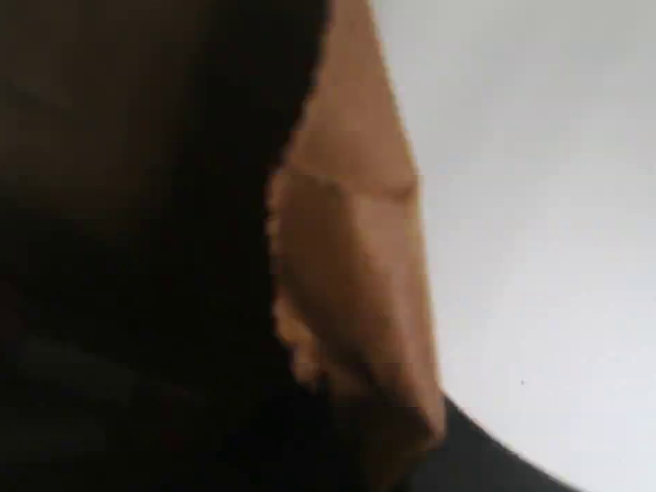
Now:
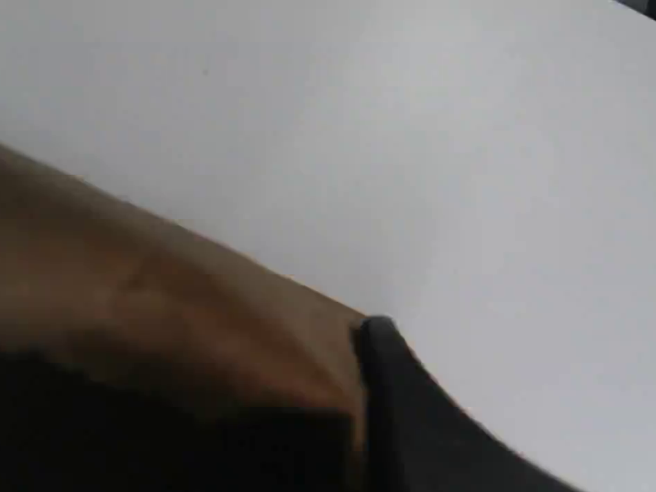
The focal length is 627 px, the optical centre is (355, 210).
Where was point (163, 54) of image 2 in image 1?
out of view
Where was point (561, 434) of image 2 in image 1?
[581, 296]
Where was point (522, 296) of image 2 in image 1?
[517, 136]
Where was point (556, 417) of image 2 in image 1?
[572, 276]
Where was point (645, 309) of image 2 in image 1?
out of view
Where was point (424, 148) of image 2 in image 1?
out of view
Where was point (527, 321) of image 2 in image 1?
[526, 166]
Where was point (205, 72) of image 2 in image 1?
out of view
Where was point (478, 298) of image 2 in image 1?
[461, 148]
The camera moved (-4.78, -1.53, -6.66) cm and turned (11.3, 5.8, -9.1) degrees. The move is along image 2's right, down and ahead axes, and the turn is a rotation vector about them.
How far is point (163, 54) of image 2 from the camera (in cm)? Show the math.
Same point in image 1: out of view, so can't triangulate
Depth by eye ≈ 38.1 cm
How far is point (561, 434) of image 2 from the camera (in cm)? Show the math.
Same point in image 1: (581, 296)
Lens distortion: small
With the camera's turn undone = (581, 296) rotated by (-11.3, -5.8, 9.1) degrees = (495, 453)
Parallax in x = 495 - 561 = -66 px
Pixels from centre = 495 - 355 = 140 px
Depth = (focal length × move right - pixels from centre × move ahead) / parallax = (627 × (-4.78) - 140 × (-6.66)) / (-66) = (-2997.06 - (-932.4)) / (-66) = -2064.66 / (-66) = 31.3 cm
